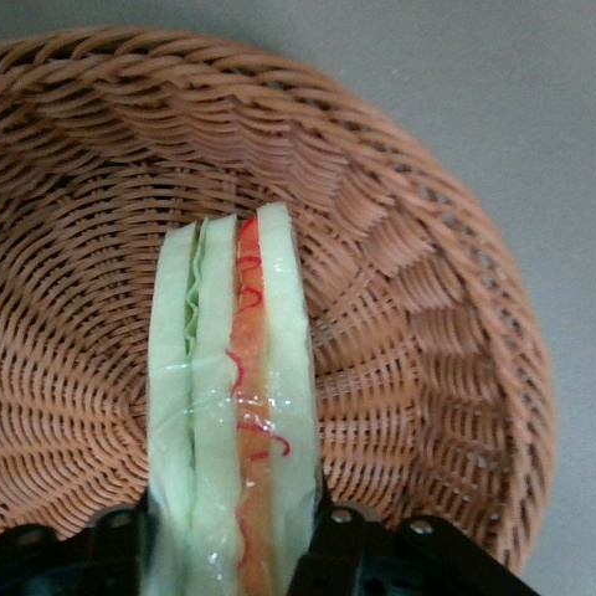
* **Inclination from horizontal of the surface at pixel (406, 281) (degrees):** 62
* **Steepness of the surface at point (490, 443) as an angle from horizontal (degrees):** 60
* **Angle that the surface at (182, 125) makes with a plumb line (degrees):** 32
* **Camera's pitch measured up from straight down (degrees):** 13
